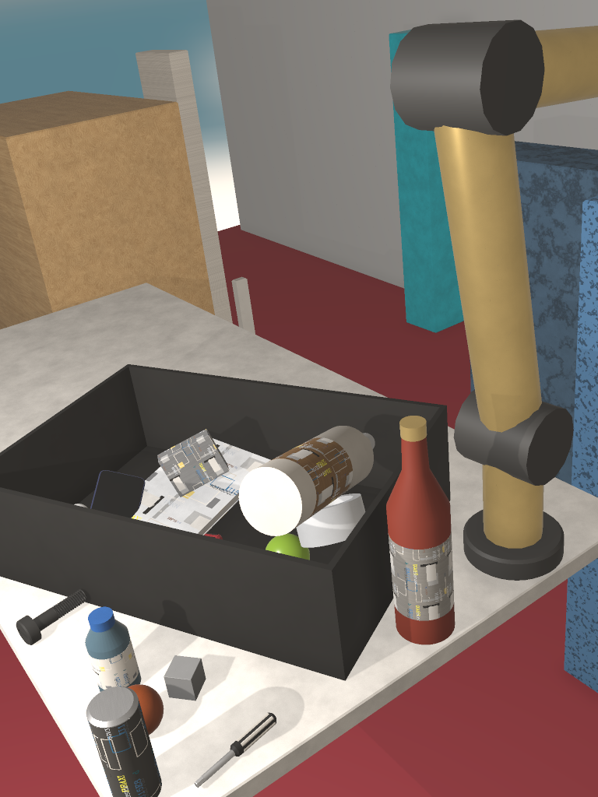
* **lens-to-bottle at x=420, y=543 distance:** 98 centimeters.
* **distance between the bottle at x=420, y=543 and the bolt at x=47, y=617:** 53 centimeters.
* **viewer distance to the bolt at x=47, y=617:** 114 centimeters.
* **the box at x=193, y=463 depth:** 131 centimeters.
